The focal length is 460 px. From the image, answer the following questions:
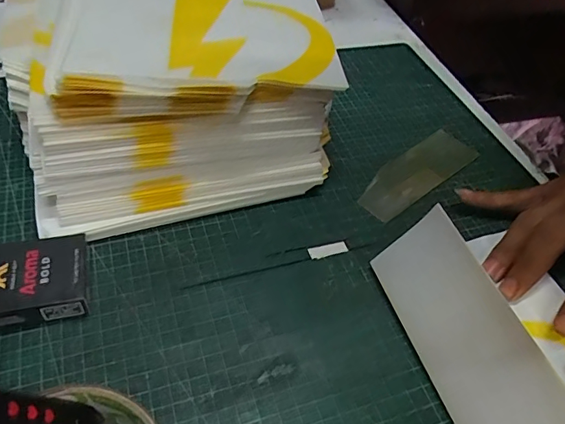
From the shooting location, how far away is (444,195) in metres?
0.350

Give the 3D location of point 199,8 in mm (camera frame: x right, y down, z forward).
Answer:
(-62, -152, 343)

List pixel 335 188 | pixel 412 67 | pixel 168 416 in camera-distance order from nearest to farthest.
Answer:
pixel 168 416
pixel 335 188
pixel 412 67

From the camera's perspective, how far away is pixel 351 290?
0.939 ft

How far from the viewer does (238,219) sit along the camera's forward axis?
12.36 inches

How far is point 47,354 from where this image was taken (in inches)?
9.50

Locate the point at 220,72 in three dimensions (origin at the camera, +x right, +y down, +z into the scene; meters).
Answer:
(-0.039, -0.087, 0.285)

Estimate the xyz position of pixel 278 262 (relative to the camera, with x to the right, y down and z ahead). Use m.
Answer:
(-0.003, 0.032, 0.294)

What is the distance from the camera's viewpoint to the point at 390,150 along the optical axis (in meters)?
0.381

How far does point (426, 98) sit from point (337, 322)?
260 millimetres

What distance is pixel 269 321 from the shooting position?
10.50 inches

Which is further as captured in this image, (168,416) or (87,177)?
(87,177)

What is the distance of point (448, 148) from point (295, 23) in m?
0.164

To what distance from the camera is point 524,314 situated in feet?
0.952

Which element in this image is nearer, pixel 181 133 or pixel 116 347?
pixel 116 347

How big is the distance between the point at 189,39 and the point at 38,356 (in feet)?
0.705

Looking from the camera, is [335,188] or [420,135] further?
[420,135]

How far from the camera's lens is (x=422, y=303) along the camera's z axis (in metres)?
0.267

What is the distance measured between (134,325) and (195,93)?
5.39 inches

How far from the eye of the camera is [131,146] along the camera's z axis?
0.274 metres

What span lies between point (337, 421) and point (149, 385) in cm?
9.8

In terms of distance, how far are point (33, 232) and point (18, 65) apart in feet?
0.352

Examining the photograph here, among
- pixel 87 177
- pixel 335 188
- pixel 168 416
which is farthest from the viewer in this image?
pixel 335 188
